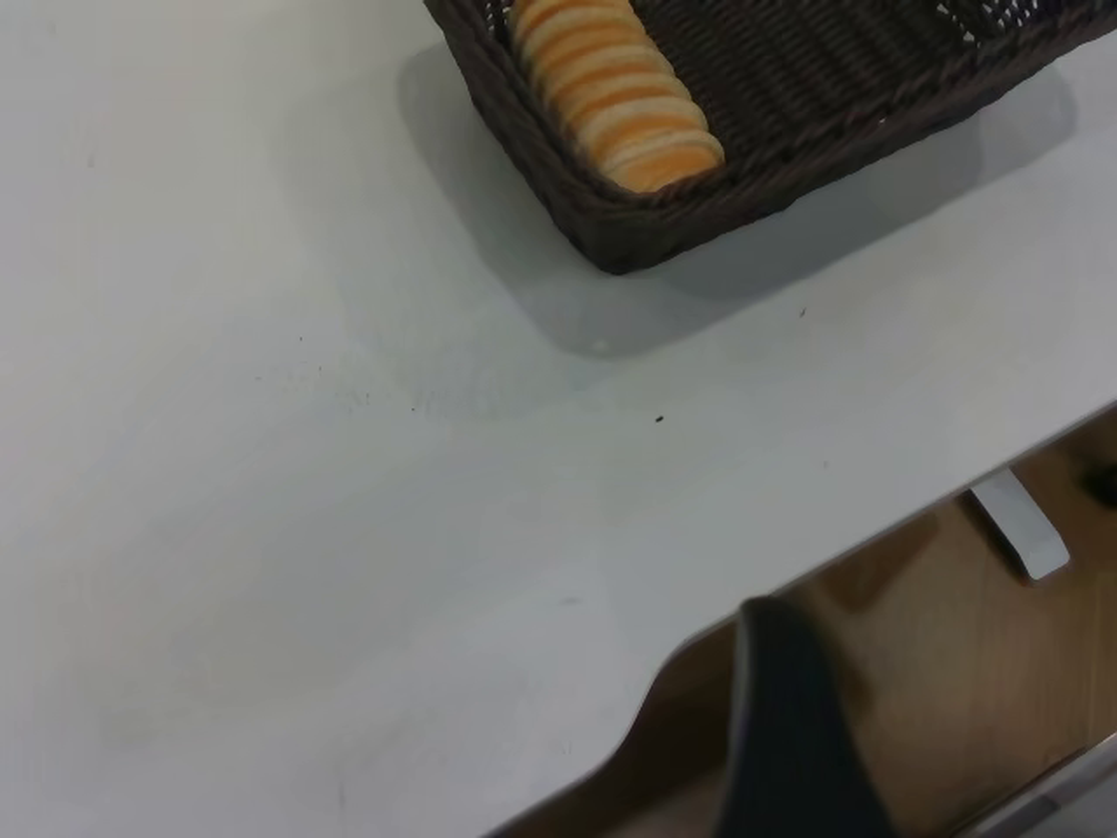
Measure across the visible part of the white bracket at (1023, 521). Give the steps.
Real span ≈ 6.2 cm
Opposite edges: (1002, 537), (1040, 510)
Span in pixels = sqrt((1040 - 1002)^2 + (537 - 510)^2) = 47 px
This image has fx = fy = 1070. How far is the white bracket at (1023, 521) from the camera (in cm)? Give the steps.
Depth = focal length * real span / span in pixels = 1070 * 6.2 / 47 = 141.1 cm
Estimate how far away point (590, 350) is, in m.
0.480
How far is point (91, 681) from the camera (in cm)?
41.2
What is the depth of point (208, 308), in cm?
48.1
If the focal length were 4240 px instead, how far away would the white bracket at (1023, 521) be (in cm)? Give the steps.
Depth = focal length * real span / span in pixels = 4240 * 6.2 / 47 = 559.3 cm
